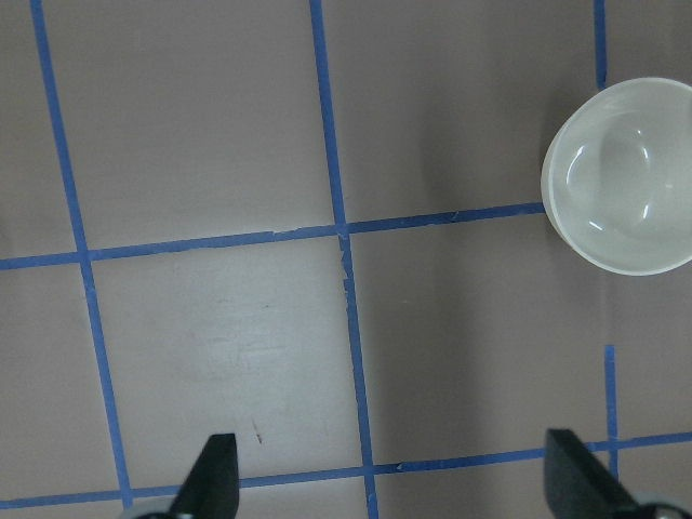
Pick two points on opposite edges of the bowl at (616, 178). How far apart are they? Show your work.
Real span ≈ 14.5 cm
Opposite edges: (616, 84), (616, 271)
Apparent span = 271 − 84 = 187 px
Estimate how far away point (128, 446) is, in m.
0.492
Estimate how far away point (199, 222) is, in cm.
46.0
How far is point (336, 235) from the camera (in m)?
0.462
